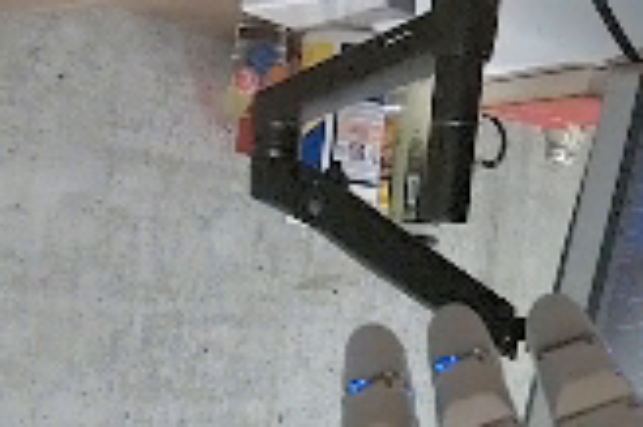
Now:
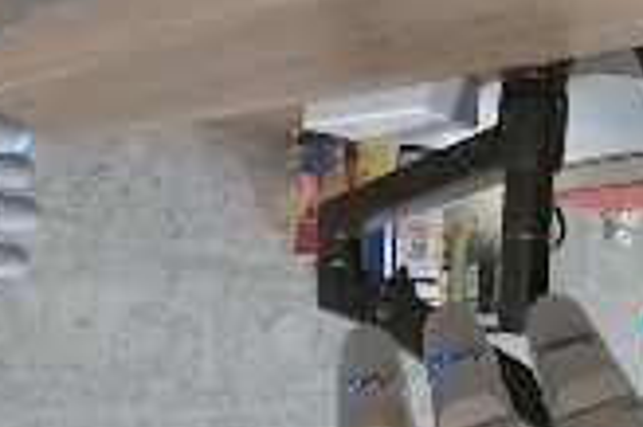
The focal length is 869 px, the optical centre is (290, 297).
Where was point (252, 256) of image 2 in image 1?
[193, 153]
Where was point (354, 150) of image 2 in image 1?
[297, 46]
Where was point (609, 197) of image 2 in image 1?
[547, 112]
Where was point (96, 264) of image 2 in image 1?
[30, 149]
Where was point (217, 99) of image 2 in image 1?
out of view
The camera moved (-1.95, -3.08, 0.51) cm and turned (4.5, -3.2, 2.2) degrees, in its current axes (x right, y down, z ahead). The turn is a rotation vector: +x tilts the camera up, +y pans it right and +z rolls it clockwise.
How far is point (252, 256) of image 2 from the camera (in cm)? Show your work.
In image 1: (193, 153)
Lens distortion: small, but non-square pixels can throw off triangulation
Depth ≈ 113.3 cm
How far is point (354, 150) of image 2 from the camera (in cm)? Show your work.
In image 1: (297, 46)
Lens distortion: small, but non-square pixels can throw off triangulation
Depth ≈ 99.6 cm
